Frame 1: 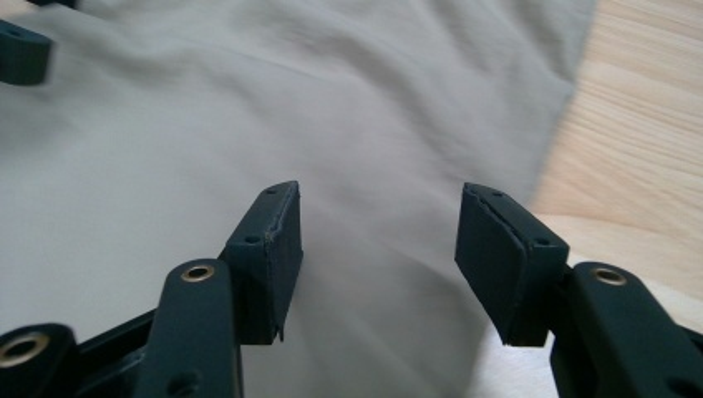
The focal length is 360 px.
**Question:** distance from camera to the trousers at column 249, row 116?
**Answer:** The trousers at column 249, row 116 are at a depth of 0.170 metres.

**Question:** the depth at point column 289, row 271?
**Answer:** Point column 289, row 271 has a depth from the camera of 0.092 metres.

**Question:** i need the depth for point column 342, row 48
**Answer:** The depth at point column 342, row 48 is 0.192 metres.

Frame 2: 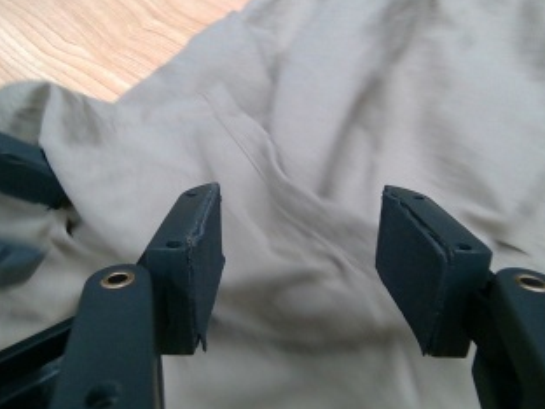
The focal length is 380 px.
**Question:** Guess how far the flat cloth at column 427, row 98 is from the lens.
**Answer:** The distance from the camera to the flat cloth at column 427, row 98 is 0.245 metres.

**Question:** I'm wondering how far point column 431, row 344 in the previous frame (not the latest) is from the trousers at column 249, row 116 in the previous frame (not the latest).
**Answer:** The distance of the trousers at column 249, row 116 in the previous frame (not the latest) from point column 431, row 344 in the previous frame (not the latest) is about 0.125 metres.

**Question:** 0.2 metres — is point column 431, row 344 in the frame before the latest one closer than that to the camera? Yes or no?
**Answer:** yes

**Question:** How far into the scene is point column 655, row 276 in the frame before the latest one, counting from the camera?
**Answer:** The range from the camera to point column 655, row 276 in the frame before the latest one is 0.132 metres.

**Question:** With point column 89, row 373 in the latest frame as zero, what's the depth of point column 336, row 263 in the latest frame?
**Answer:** Seen from the camera, point column 336, row 263 in the latest frame lies further off than point column 89, row 373 in the latest frame by about 0.124 metres.

